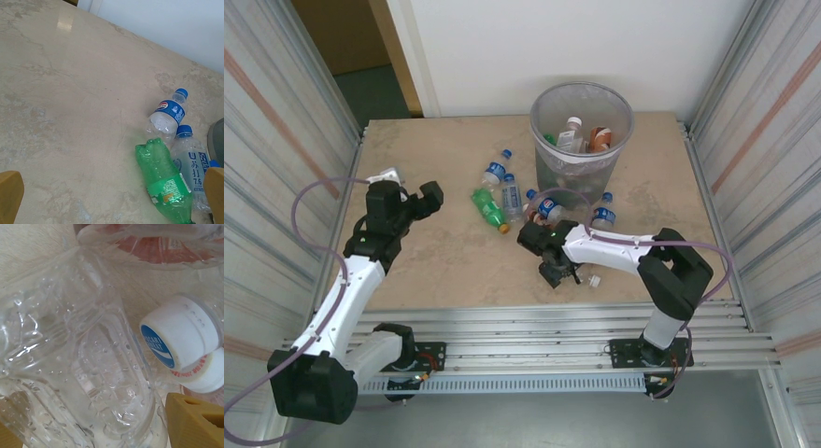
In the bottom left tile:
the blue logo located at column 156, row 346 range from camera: 8.8 cm
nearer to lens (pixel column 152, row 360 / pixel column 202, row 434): Pixel column 202, row 434
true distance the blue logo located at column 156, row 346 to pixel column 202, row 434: 3.8 cm
